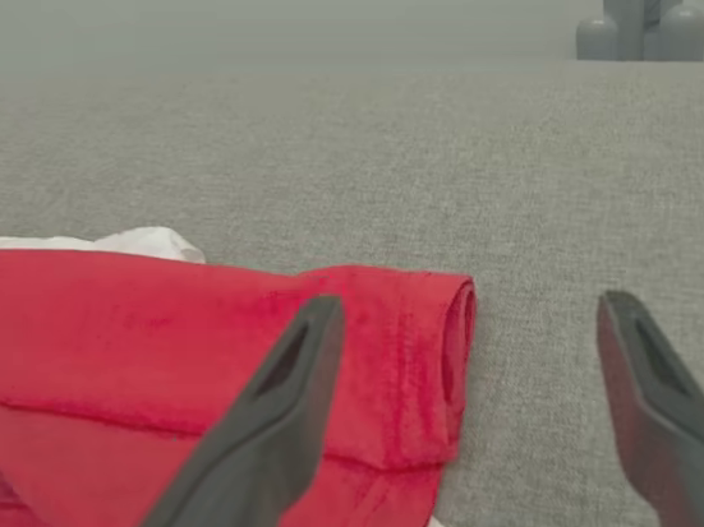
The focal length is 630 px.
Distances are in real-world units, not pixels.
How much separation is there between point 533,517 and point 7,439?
13.1 cm

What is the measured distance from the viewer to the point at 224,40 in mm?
722

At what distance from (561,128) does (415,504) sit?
16.8 cm

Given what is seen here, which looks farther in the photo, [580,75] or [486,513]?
[580,75]

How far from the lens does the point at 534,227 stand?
21.2cm

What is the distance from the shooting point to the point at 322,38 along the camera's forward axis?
669 mm

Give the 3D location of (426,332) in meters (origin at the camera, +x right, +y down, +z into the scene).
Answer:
(0.020, 0.019, 0.169)

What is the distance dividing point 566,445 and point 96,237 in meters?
0.208

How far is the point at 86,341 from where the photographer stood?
0.196 m

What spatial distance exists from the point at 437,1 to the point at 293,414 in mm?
573

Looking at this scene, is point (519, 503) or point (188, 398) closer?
point (519, 503)

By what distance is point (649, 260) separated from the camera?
0.187 metres

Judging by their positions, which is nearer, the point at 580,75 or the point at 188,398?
the point at 188,398

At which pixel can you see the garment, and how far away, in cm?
(30,360), 19.3 cm

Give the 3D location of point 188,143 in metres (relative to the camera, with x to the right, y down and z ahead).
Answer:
(-0.078, -0.058, 0.321)

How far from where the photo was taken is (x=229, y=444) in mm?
78

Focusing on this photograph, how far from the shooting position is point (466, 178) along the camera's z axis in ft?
0.795

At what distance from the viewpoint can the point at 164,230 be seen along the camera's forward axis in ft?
0.825
